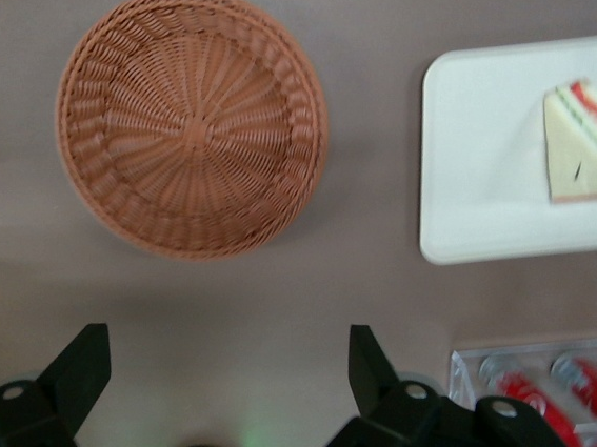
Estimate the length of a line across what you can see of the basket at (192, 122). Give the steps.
Physical size ≈ 28.9 cm
Opposite edges: (56, 123), (327, 123)
Size in pixels = 327 − 56 = 271 px
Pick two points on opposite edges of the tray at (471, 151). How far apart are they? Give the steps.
Physical size ≈ 27.0 cm
Opposite edges: (508, 46), (508, 257)
Size in pixels = 257 − 46 = 211 px
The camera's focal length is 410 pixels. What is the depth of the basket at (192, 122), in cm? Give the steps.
Distance = focal length × physical size ÷ size in pixels = 410 × 28.9 ÷ 271 = 43.7 cm
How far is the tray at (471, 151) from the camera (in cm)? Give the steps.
Distance = focal length × physical size ÷ size in pixels = 410 × 27.0 ÷ 211 = 52.5 cm
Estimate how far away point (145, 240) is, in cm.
48.1
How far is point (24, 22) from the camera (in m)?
0.454
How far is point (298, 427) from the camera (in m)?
0.636
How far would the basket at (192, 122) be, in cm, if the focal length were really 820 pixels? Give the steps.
Distance = focal length × physical size ÷ size in pixels = 820 × 28.9 ÷ 271 = 87.4 cm
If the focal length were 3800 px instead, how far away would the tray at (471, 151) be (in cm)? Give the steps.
Distance = focal length × physical size ÷ size in pixels = 3800 × 27.0 ÷ 211 = 486.3 cm
